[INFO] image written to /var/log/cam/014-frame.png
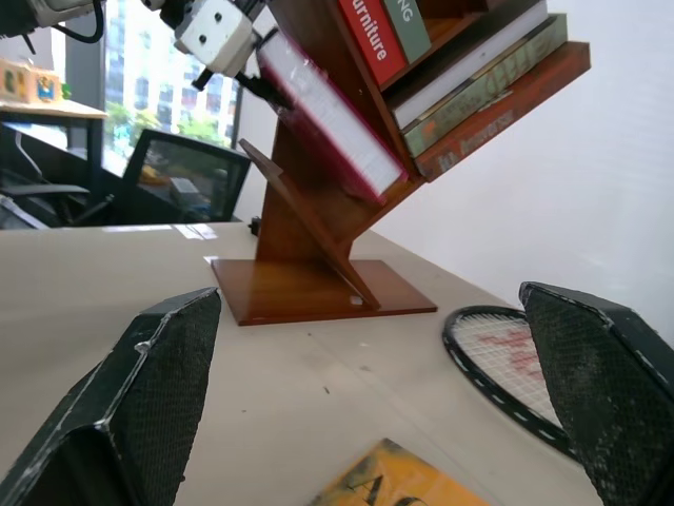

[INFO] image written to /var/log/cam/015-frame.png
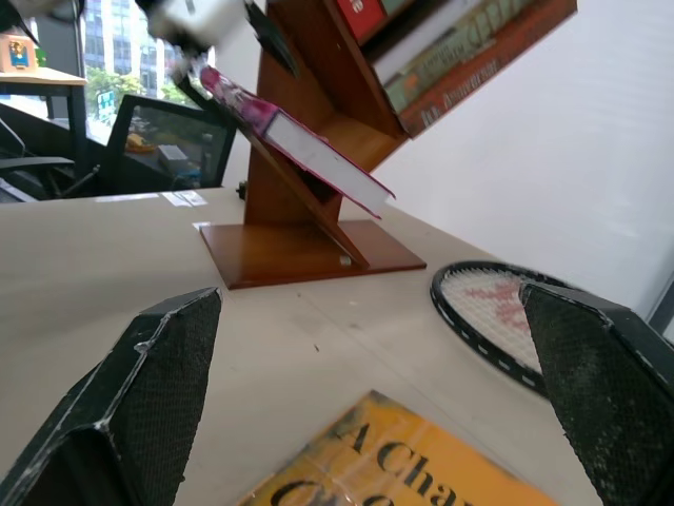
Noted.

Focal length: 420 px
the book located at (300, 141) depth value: 36.3 cm
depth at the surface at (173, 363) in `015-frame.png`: 7.5 cm
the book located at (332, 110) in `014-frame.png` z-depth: 39.1 cm
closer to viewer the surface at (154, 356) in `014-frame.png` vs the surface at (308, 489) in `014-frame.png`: The surface at (154, 356) in `014-frame.png`
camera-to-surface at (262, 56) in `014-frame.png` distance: 37.7 cm
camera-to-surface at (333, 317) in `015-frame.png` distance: 46.1 cm
